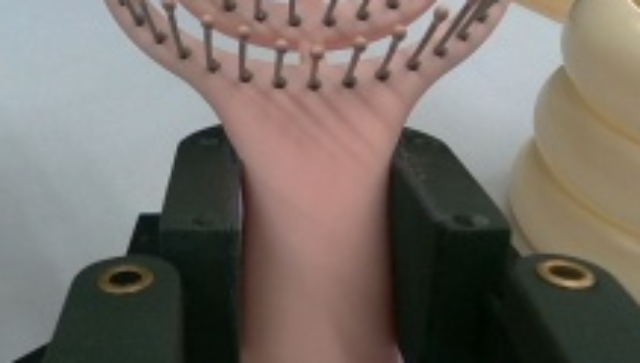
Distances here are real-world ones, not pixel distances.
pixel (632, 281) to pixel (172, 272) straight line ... 0.204 m.
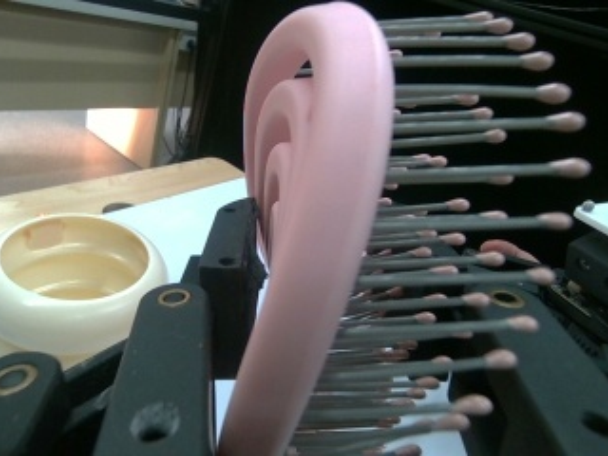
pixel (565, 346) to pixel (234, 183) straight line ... 0.543 m.
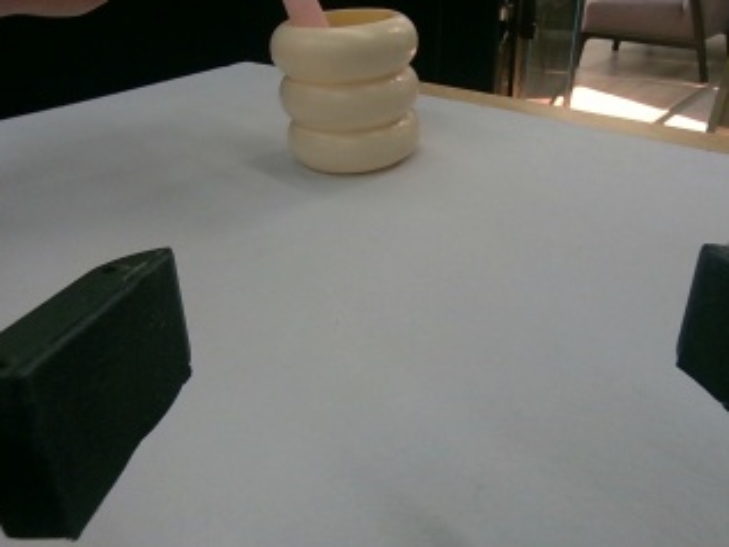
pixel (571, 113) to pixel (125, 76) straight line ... 0.718 m.
